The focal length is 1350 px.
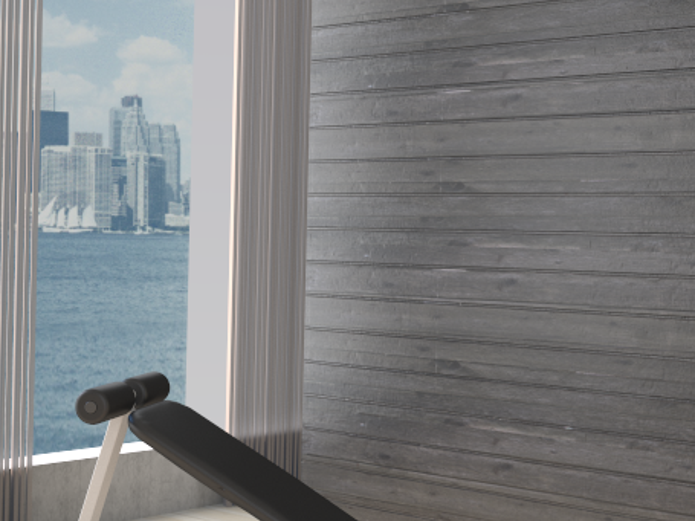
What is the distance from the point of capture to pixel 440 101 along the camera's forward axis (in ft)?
15.5

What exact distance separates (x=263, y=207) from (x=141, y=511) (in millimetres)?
1311

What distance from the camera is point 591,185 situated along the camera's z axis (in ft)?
14.1

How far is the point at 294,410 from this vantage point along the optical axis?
581 centimetres

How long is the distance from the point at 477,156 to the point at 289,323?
1.47 m

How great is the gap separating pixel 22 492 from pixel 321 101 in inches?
69.9

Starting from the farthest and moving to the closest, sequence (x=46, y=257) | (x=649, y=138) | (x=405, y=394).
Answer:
1. (x=46, y=257)
2. (x=405, y=394)
3. (x=649, y=138)

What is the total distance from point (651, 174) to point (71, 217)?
30.5m

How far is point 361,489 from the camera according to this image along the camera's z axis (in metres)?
4.96

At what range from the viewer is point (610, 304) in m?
4.26

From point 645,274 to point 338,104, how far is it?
4.71ft

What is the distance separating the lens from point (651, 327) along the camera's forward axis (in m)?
4.16

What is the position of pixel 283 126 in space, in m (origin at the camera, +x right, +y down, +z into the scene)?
(-0.27, -0.56, 5.70)

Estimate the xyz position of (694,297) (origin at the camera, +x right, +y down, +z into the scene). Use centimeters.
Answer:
(105, 11, 406)

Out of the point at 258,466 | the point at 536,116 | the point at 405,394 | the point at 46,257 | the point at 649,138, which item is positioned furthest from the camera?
the point at 46,257

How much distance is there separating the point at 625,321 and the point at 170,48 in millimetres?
31049

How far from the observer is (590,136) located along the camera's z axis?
14.1 ft

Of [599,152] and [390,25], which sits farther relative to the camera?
[390,25]

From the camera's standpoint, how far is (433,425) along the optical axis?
4.74 m

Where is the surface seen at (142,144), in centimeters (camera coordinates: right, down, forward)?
(-511, -291, 3415)

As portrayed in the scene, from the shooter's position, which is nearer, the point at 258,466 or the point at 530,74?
the point at 258,466

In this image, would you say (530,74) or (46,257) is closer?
(530,74)

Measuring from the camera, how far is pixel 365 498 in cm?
495
